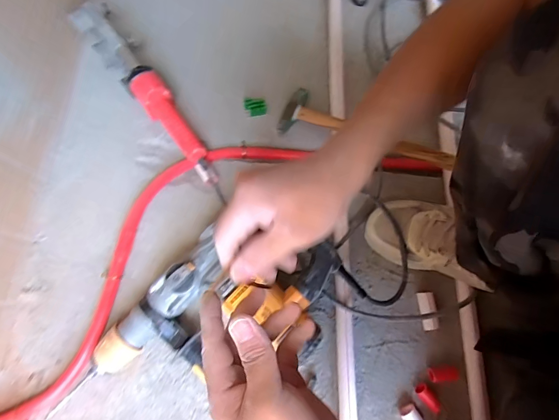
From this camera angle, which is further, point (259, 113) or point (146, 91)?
point (259, 113)

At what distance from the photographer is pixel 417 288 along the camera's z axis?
57.5cm

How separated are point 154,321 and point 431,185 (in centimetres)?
52.7

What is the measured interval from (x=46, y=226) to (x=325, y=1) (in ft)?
2.289

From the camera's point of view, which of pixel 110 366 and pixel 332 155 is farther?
pixel 110 366

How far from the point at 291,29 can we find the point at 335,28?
0.099 m

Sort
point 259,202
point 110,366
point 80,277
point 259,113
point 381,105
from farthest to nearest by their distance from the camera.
1. point 259,113
2. point 80,277
3. point 110,366
4. point 381,105
5. point 259,202

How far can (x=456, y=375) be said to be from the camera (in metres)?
0.523

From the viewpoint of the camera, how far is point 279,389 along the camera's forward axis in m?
0.233

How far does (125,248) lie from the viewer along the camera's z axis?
55.4 centimetres

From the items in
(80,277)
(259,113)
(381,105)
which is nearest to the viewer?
(381,105)

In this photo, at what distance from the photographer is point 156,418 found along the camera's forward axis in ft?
1.657

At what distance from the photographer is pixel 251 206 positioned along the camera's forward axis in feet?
0.846

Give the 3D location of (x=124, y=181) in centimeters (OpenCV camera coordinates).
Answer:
(-27.4, -5.1, 60.2)

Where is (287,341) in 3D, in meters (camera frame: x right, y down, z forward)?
(0.007, 0.118, 0.307)

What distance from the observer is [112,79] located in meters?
0.628

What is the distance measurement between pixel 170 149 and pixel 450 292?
1.795ft

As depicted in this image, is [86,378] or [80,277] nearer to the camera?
[86,378]

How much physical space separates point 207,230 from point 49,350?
304 millimetres

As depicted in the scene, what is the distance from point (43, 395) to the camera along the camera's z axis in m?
0.504

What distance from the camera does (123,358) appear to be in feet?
1.605

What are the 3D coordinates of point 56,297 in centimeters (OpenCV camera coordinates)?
(-35.6, 14.0, 54.6)

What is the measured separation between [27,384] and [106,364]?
0.456ft
